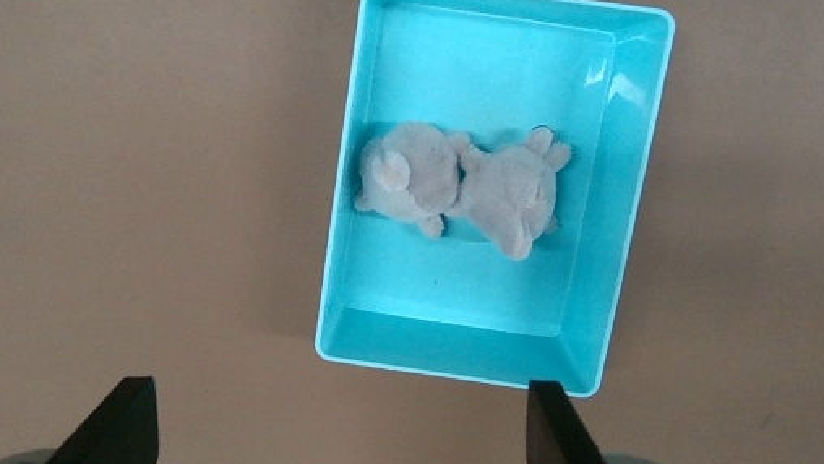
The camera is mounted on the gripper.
What's the forward offset of the pale grey plush toy at pixel (508,189) from the fingertips along the tool axis? Measure in mm. Roughly is fine. Leave out the unit.
Answer: 374
How far is the pale grey plush toy at pixel (508,189) laterally from where the fingertips are? Measure in mm. Roughly is fine.
Answer: right by 118
In the camera on the hand, the pale grey plush toy at pixel (508,189) is how much up or down from the gripper center line? Measure in mm. Roughly is fine.
Answer: up by 21
